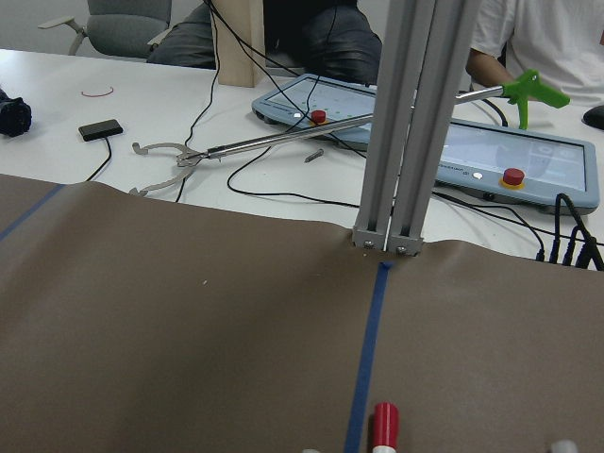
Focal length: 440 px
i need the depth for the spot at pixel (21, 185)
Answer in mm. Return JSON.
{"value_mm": 536}
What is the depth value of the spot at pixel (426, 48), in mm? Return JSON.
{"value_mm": 320}
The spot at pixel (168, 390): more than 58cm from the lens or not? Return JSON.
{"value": false}
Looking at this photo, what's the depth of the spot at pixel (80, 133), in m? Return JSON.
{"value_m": 0.867}
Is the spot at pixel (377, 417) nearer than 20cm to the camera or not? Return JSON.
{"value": false}
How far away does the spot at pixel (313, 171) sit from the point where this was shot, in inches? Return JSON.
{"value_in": 30.2}
